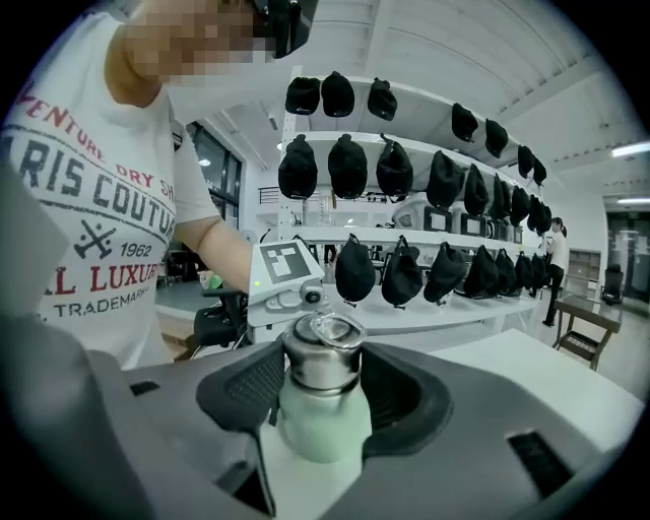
> Say the depth of the spot at (399, 330). In metres, please. Round it.
Approximately 0.64 metres
> Please tell me the depth of the steel lid at (323, 355) as seen from the camera. In metres, please. Round it.
Approximately 0.09 metres
> Give the range difference of the spot at (254, 137) relative to the spot at (204, 328). In metres, please. Round it.
Approximately 3.11 metres
> At what distance from the camera does the spot at (266, 169) appear in metres? Round it.
Approximately 5.79 metres
